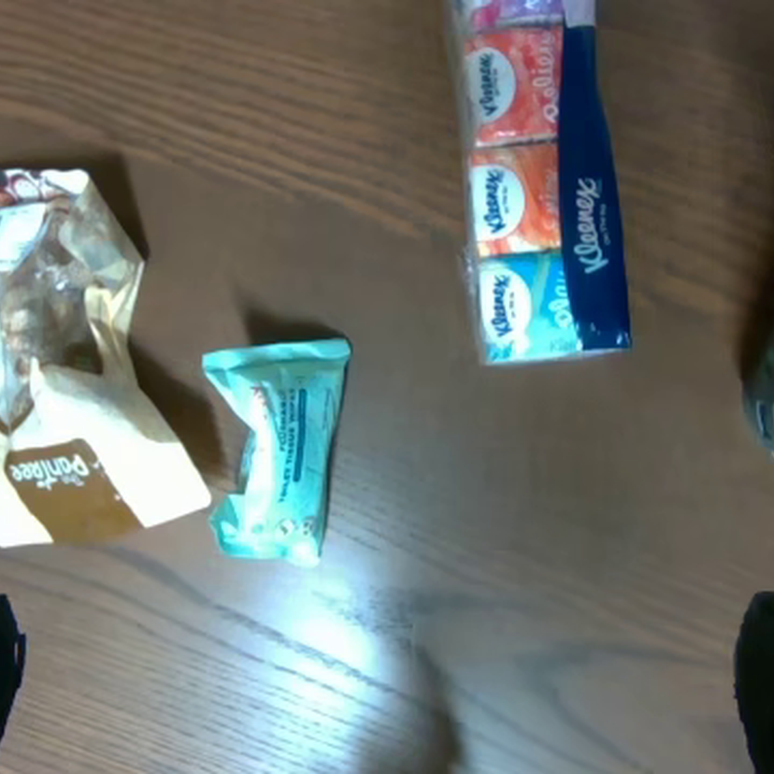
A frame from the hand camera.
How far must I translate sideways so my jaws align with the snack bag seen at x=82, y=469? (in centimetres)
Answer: The arm's lateral step to align the jaws with the snack bag seen at x=82, y=469 is 14.5 centimeters to the left.
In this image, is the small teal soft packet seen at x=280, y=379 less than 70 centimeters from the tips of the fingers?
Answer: yep
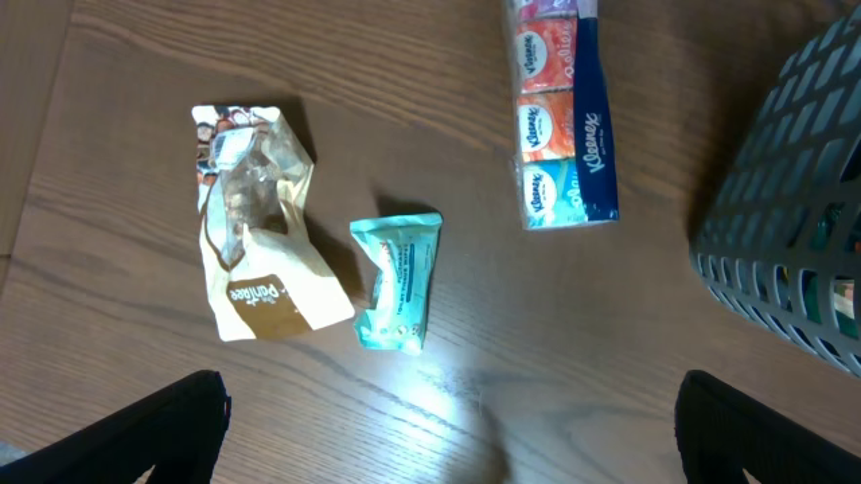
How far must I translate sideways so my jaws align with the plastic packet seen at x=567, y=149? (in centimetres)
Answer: The arm's lateral step to align the jaws with the plastic packet seen at x=567, y=149 is 10.4 centimeters to the right.
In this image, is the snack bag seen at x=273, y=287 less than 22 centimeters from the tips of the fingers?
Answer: nope
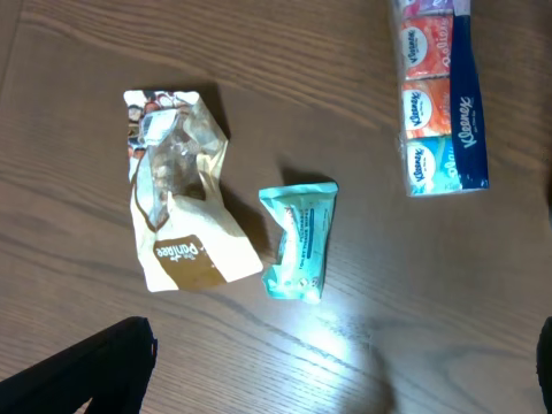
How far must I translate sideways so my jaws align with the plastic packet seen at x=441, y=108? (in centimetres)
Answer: The arm's lateral step to align the jaws with the plastic packet seen at x=441, y=108 is 10.1 centimeters to the right.
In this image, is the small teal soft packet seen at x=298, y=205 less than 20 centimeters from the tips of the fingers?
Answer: nope
